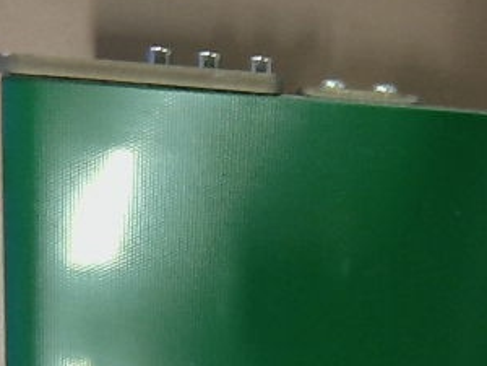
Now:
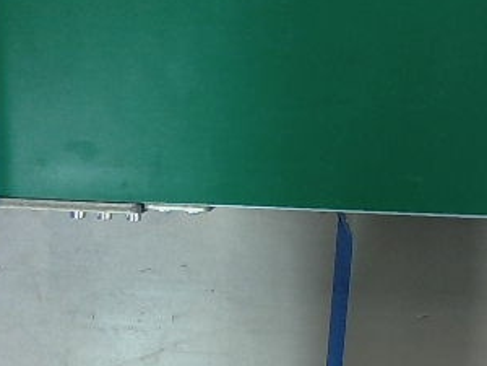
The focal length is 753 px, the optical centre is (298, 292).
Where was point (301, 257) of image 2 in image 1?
out of view
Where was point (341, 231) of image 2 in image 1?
out of view
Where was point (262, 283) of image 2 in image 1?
out of view
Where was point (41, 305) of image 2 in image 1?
out of view
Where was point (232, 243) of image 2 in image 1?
out of view
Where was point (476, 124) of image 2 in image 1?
out of view
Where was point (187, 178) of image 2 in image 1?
out of view
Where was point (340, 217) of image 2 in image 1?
out of view
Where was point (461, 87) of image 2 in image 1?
out of view
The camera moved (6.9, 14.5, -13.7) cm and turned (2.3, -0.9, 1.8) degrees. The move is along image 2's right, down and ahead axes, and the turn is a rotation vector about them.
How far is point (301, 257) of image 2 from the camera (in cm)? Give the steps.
In image 1: out of view, so can't triangulate
Depth: about 45.6 cm
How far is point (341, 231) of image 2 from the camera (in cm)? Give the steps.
In image 1: out of view, so can't triangulate
Depth: about 45.3 cm
